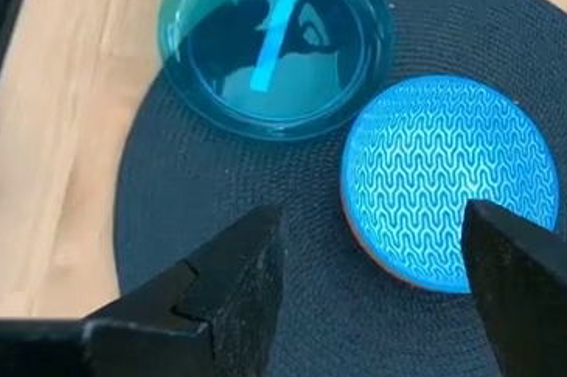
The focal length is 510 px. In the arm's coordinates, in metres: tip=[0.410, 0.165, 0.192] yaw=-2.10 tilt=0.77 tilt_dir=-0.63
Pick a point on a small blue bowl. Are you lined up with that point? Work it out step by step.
Small blue bowl: pixel (449, 177)
Going straight down, the gripper lands at: (315, 294)
Offset right in the image ≈ 0.067 m
Offset up in the image ≈ 0.056 m
Image right, in the arm's axes = (cos(yaw), sin(yaw)) = (cos(-2.10), sin(-2.10)) = (-0.505, -0.863)
Image up, in the arm's axes = (-sin(yaw), cos(yaw)) = (0.863, -0.505)
Move = offset right × image right + offset up × image up = 0.067 × (-0.505, -0.863) + 0.056 × (0.863, -0.505) = (0.014, -0.086) m
Target = tip + move = (0.410, 0.165) + (0.014, -0.086) = (0.424, 0.079) m
Length of the move = √(0.014² + (-0.086)²) = 0.087 m
Lined up (within 0.02 m)? 0.087 ≥ 0.02, so no
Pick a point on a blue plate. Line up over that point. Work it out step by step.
Blue plate: pixel (277, 36)
Going straight down, the gripper lands at: (315, 294)
Offset right in the image ≈ -0.029 m
Offset up in the image ≈ 0.169 m
Image right, in the arm's axes = (cos(yaw), sin(yaw)) = (cos(-2.10), sin(-2.10)) = (-0.505, -0.863)
Image up, in the arm's axes = (-sin(yaw), cos(yaw)) = (0.863, -0.505)
Move = offset right × image right + offset up × image up = -0.029 × (-0.505, -0.863) + 0.169 × (0.863, -0.505) = (0.160, -0.060) m
Target = tip + move = (0.410, 0.165) + (0.160, -0.060) = (0.570, 0.105) m
Length of the move = √(0.160² + (-0.060)²) = 0.171 m
Already lined up (within 0.02 m)? 0.171 ≥ 0.02, so no
